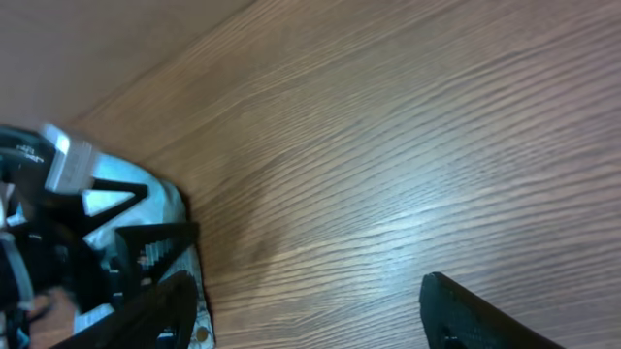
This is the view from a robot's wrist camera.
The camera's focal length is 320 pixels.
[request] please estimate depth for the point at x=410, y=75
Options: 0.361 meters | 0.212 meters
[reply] 0.361 meters
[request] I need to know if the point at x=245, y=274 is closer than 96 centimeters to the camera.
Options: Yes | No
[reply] Yes
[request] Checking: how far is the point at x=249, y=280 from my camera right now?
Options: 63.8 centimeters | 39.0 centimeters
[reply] 39.0 centimeters
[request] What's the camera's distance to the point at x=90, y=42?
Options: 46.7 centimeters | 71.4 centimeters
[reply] 46.7 centimeters
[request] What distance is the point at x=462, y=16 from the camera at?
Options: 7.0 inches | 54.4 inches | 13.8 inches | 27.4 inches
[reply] 13.8 inches
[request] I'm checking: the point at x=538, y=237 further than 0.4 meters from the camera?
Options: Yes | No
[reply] No
